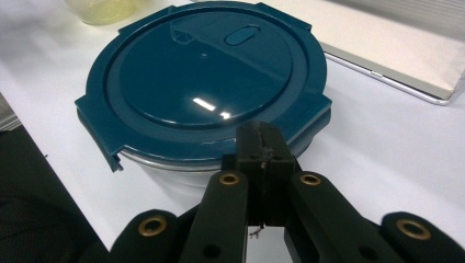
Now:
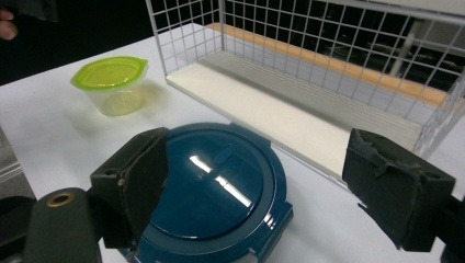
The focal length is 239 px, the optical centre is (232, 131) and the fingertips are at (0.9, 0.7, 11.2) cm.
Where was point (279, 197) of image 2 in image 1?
[313, 88]
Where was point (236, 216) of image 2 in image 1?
[259, 97]
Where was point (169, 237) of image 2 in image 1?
[157, 124]
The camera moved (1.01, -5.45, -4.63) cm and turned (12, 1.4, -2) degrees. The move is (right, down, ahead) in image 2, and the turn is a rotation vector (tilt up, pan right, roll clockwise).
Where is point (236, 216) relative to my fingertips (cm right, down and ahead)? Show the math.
Same point in image 1: (259, 97)
Lens distortion: small
Without the rotation = (259, 97) rotated by (-12, -1.4, 2) degrees = (253, 148)
Disparity in y = 148 - 216 = -68 px
Pixels from centre = 148 - 131 = 17 px
Depth = (focal length * move down - pixels from centre * move ahead) / disparity = (239 * (-5.45) - 17 * (-4.63)) / (-68) = (-1302.55 - (-78.71)) / (-68) = -1223.84 / (-68) = 18.0 cm
Right of the camera = (x - centre x) * depth / focal length = (236 - 232) * 18.0 / 239 = 0.3 cm
Down from the camera = (y - centre y) * depth / focal length = (216 - 131) * 18.0 / 239 = 6.4 cm
Offset = (right, down, depth) - fingertips = (0.3, 6.4, 18.0) - (0.9, 0.7, 11.2) = (-0.6, 5.7, 6.8) cm
Is that point where the fingertips would close? no
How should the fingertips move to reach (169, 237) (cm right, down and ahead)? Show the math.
Same point in image 1: (157, 124)
Lens distortion: small
Without the rotation = (157, 124) rotated by (-12, -1.4, 2) degrees = (149, 172)
Disparity in y = 172 - 237 = -65 px
Pixels from centre = 172 - 131 = 41 px
Depth = (focal length * move down - pixels from centre * move ahead) / disparity = (239 * (-5.45) - 41 * (-4.63)) / (-65) = (-1302.55 - (-189.83)) / (-65) = -1112.72 / (-65) = 17.1 cm
Right of the camera = (x - centre x) * depth / focal length = (169 - 232) * 17.1 / 239 = -4.5 cm
Down from the camera = (y - centre y) * depth / focal length = (237 - 131) * 17.1 / 239 = 7.6 cm
Offset = (right, down, depth) - fingertips = (-4.5, 7.6, 17.1) - (0.9, 0.7, 11.2) = (-5.4, 6.9, 5.9) cm
Is that point where the fingertips would close? no
